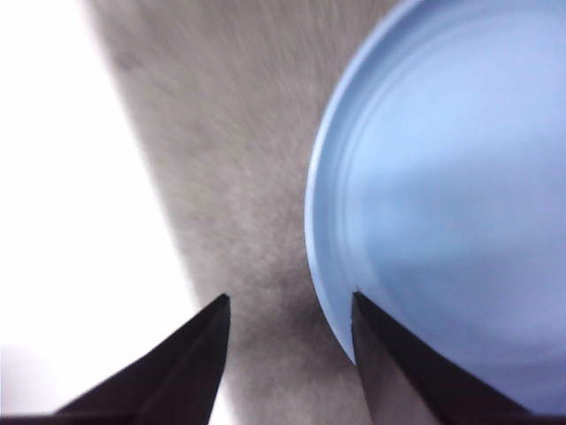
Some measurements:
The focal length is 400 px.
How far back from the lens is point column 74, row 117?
16.0 centimeters

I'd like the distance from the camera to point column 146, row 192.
16.7 centimeters

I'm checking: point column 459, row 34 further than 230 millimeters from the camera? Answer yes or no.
No

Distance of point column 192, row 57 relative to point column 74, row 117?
5.3 centimeters

